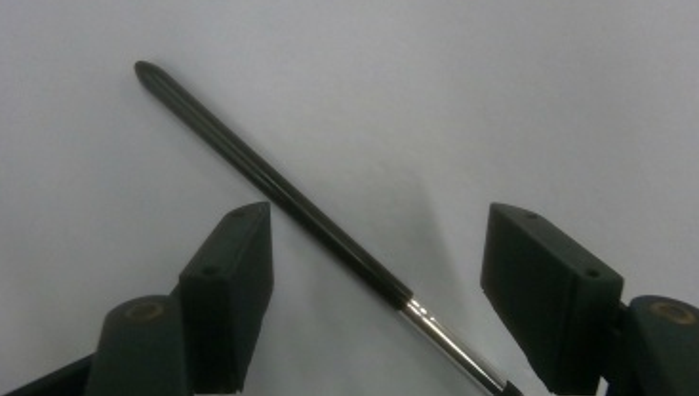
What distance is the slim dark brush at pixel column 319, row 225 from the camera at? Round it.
13 cm
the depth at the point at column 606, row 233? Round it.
14 cm
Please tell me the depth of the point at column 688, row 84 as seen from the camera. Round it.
14 cm
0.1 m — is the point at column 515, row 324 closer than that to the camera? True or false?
true
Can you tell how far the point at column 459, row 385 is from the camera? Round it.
14 cm
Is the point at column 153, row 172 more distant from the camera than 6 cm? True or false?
true
